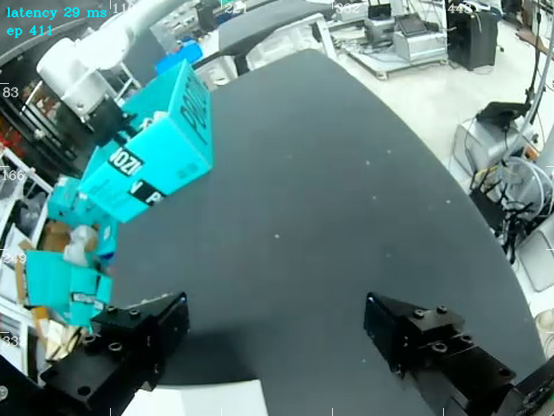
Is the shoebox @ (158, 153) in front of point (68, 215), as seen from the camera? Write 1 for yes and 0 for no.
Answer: 1
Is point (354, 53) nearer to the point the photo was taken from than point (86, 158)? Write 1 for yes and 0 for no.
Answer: 1
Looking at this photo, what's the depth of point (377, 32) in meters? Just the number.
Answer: 1.70
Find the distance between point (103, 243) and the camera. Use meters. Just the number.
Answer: 1.49
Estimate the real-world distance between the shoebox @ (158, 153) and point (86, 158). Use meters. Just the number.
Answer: 3.87
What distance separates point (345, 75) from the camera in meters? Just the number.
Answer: 0.52
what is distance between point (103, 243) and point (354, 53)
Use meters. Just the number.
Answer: 2.60
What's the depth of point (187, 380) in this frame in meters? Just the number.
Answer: 0.27
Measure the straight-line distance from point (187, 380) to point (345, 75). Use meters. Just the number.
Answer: 0.69
